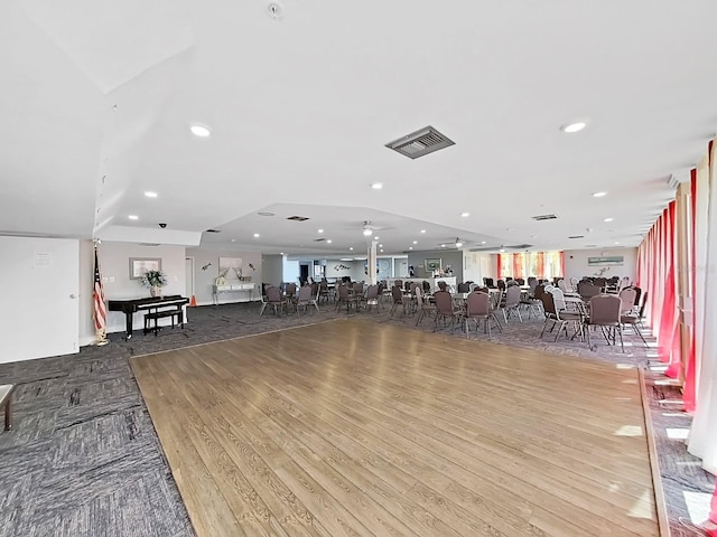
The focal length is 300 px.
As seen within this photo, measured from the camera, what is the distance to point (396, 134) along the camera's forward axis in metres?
2.32

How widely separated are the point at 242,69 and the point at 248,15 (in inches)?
15.4

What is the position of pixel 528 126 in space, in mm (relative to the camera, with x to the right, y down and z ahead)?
(1275, -1064, 2229)

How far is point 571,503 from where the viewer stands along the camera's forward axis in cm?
176

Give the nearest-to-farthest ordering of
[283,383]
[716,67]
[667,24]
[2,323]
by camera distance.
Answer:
[667,24], [716,67], [283,383], [2,323]

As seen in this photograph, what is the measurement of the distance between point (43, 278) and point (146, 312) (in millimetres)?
2762

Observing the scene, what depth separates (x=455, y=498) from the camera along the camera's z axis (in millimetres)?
1820

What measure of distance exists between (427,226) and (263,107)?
19.6ft

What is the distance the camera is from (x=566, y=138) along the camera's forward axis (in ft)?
7.99

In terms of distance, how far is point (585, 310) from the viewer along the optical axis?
6.34 m

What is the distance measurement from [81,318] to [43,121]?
6.85 m

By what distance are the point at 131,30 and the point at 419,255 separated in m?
18.3

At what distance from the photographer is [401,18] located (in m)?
1.22

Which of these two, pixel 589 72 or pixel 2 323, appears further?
pixel 2 323

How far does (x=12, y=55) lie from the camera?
1043mm

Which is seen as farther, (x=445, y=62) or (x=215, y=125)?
(x=215, y=125)

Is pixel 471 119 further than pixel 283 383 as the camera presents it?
No

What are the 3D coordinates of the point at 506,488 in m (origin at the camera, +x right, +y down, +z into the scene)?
(0.95, 1.41, 1.90)

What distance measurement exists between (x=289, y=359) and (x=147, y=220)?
13.5 feet

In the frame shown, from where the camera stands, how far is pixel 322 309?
11.1 metres

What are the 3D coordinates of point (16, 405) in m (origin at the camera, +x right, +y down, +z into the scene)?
(-3.90, 1.57, 3.38)

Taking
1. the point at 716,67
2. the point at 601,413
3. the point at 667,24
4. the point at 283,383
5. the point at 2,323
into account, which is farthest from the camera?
the point at 2,323

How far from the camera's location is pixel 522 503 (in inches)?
69.5
